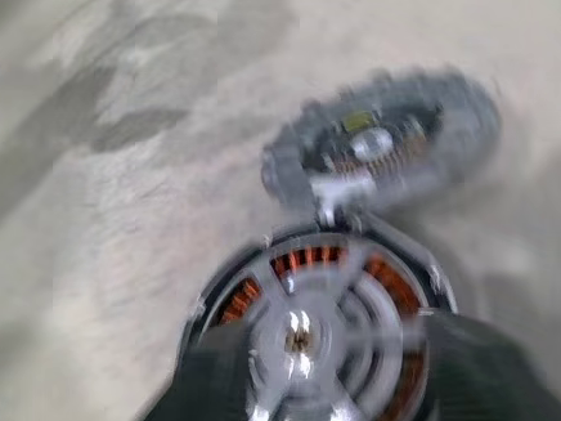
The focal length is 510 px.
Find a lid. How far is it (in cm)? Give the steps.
Pixel: (398, 138)
Edges: (266, 186), (491, 100)
Apparent span = sqrt((491 - 266)**2 + (186 - 100)**2) = 241 px
Physical span ~ 9.5 cm
Depth = focal length * physical span / apparent span = 510 * 9.5 / 241 = 20.1 cm
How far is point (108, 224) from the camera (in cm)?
28.2
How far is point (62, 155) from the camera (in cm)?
33.3
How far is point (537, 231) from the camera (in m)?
0.178
